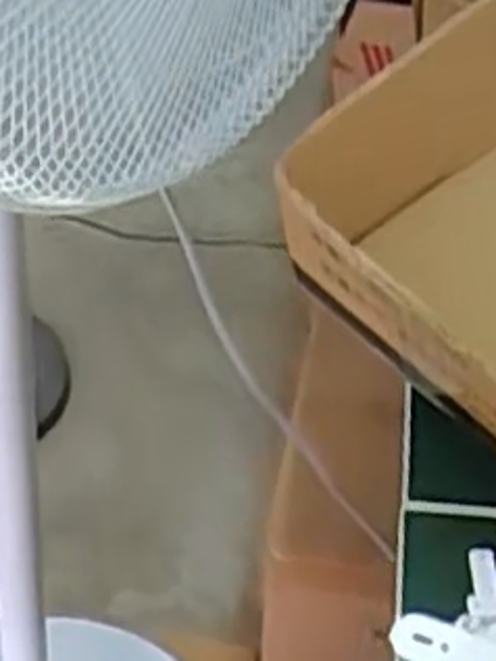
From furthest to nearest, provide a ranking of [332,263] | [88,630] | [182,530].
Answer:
[182,530] → [88,630] → [332,263]

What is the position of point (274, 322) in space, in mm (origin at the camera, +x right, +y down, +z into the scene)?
(34, -10, 1705)

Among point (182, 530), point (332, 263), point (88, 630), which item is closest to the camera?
point (332, 263)

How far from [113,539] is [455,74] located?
1064 millimetres

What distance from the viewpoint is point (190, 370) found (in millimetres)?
1741

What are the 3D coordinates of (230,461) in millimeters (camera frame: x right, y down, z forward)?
(-23, 170, 1621)

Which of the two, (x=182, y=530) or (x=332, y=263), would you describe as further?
(x=182, y=530)

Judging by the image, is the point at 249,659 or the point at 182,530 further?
the point at 182,530

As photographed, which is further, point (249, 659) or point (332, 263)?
point (249, 659)

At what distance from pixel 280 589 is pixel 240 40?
0.70m

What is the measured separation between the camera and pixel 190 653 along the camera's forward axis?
135.1 cm

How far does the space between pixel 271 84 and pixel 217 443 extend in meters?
1.02

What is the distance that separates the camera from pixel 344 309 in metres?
0.59

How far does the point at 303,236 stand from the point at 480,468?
5.13 inches

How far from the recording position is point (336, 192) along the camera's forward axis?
0.62 metres

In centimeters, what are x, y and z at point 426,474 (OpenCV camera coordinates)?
(7.9, 6.4, 56.1)

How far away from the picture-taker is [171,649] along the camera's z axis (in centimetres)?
135.3

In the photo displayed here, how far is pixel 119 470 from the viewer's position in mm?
1664

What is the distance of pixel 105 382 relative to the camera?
1.80m

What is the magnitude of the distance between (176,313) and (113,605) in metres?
0.42

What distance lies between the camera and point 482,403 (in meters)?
0.52

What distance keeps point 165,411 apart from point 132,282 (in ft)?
0.60

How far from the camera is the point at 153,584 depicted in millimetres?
1518
